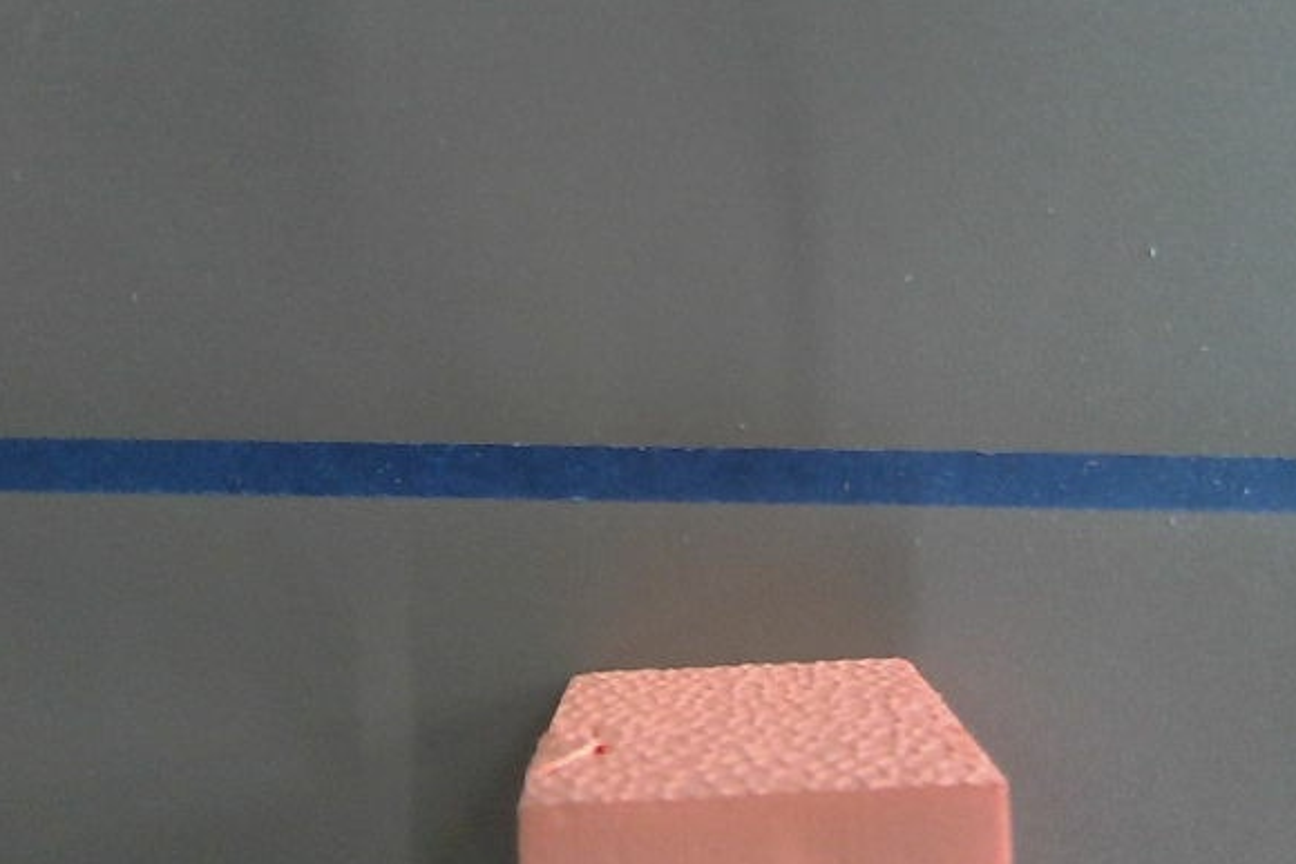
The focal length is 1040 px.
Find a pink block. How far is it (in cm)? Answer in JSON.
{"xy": [794, 782], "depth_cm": 12.6}
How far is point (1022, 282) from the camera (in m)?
0.183
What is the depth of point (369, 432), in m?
0.185
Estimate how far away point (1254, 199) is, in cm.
18.3
